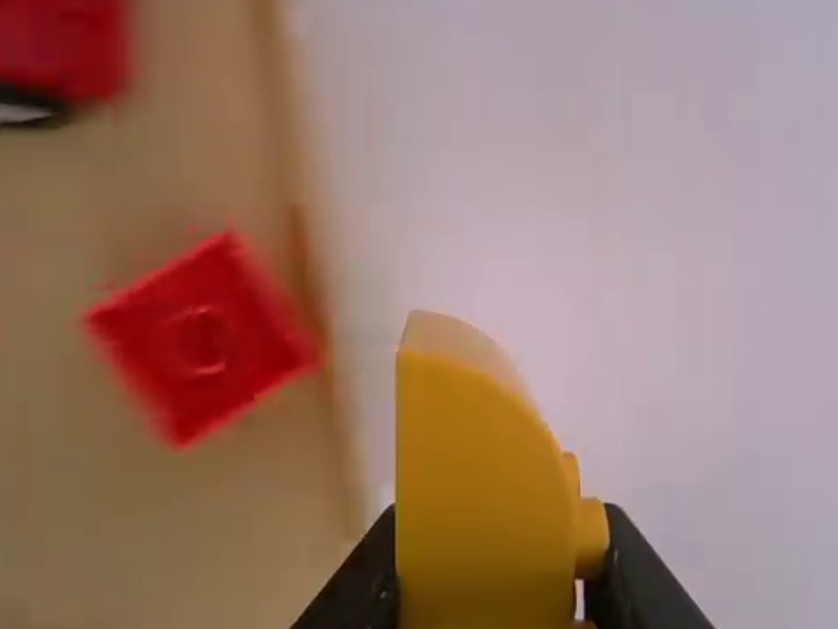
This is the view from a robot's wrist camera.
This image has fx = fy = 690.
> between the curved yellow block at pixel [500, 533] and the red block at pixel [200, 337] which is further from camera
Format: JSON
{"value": "red block"}
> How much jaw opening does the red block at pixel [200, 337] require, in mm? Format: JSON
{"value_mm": 31}
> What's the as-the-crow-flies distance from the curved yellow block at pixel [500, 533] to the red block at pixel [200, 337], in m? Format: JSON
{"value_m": 0.085}
